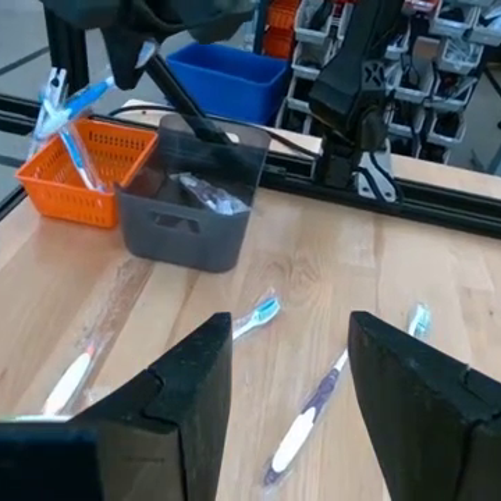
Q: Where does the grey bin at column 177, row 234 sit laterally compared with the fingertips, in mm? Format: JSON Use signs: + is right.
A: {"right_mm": -80}
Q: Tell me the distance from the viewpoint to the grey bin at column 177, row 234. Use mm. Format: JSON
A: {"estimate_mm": 446}
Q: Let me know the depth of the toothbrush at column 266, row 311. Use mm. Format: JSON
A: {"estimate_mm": 430}
